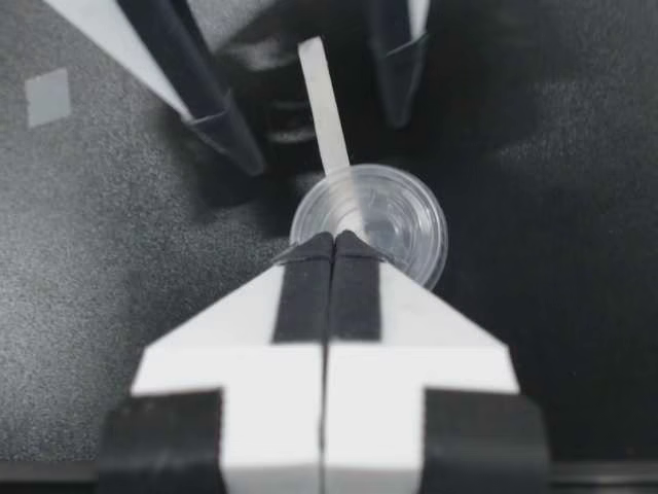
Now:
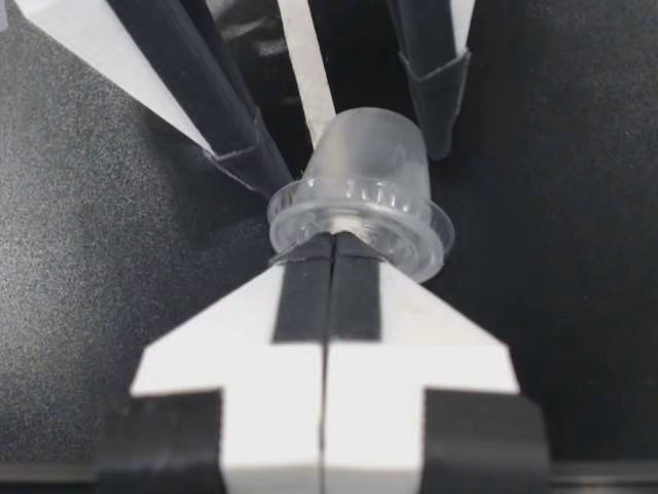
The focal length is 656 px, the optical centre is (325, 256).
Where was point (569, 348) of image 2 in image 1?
[560, 417]
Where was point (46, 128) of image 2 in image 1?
[101, 201]
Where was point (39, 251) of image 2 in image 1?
[89, 311]
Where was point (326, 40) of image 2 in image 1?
[352, 137]
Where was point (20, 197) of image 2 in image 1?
[74, 261]
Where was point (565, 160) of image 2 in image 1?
[558, 250]
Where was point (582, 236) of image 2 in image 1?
[572, 317]
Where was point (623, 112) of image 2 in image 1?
[608, 211]
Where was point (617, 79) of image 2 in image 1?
[603, 183]
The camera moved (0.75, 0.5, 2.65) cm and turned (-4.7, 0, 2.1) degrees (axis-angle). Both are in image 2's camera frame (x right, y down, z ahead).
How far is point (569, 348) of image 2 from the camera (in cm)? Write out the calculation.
In image 1: (560, 417)
Lens distortion: small
Corrected for the turn = (560, 417) rotated by (4.7, 0, -2.1) degrees = (561, 352)
Disparity in x = 561 − 569 = -8 px, too small to triangulate
Depth ≈ 17.4 cm
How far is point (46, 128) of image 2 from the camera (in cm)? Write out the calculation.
In image 1: (101, 201)
Lens distortion: small
Corrected for the turn = (101, 201) rotated by (4.7, 0, -2.1) degrees = (96, 155)
Disparity in x = 96 − 46 = 50 px
Pixels from centre = 96 − 325 = -229 px
Depth = (focal length × move right − pixels from centre × move ahead) ÷ disparity = (656 × 0.75 − (-229) × 2.65) ÷ 50 = (492 − (-606.85)) ÷ 50 = 1098.85 ÷ 50 = 22.0 cm
